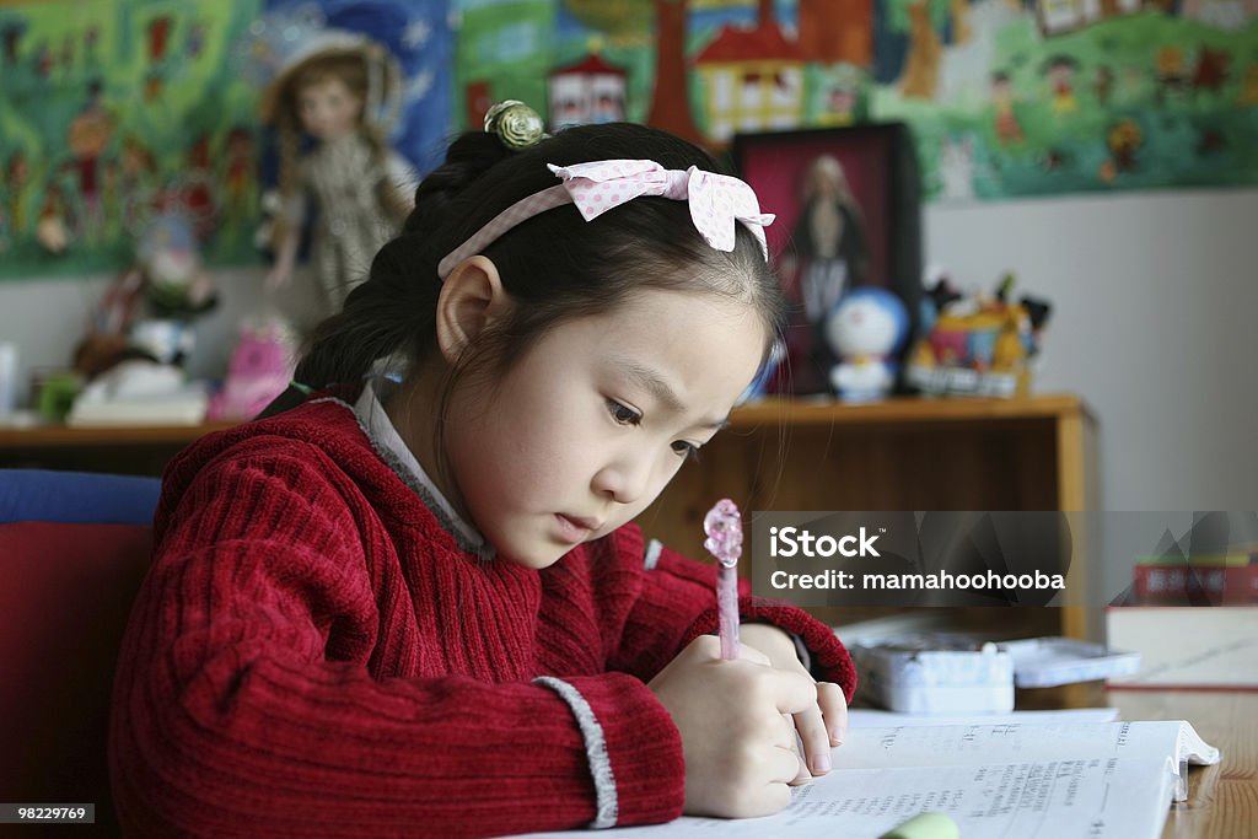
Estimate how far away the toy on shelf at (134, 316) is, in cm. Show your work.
Opposite edges: (169, 205), (139, 426)
Real size ≈ 35.6 cm
Size in pixels = sqrt((169 - 139)^2 + (426 - 205)^2) = 223 px
Focal length ≈ 1330 px
Distance from the camera = focal length * real size / size in pixels = 1330 * 35.6 / 223 = 212.3 cm
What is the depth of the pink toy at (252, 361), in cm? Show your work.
Opposite edges: (280, 317), (240, 420)
Real size ≈ 16.8 cm
Size in pixels = sqrt((280 - 240)^2 + (420 - 317)^2) = 110 px
Distance from the camera = focal length * real size / size in pixels = 1330 * 16.8 / 110 = 203.1 cm
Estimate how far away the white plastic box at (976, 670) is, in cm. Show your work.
Opposite edges: (855, 670), (1137, 670)
Real size ≈ 21.0 cm
Size in pixels = 1137 - 855 = 282 px
Distance from the camera = focal length * real size / size in pixels = 1330 * 21.0 / 282 = 99.0 cm
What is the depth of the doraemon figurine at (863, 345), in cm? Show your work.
Opposite edges: (867, 287), (867, 402)
Real size ≈ 15.0 cm
Size in pixels = 402 - 287 = 115 px
Distance from the camera = focal length * real size / size in pixels = 1330 * 15.0 / 115 = 173.5 cm
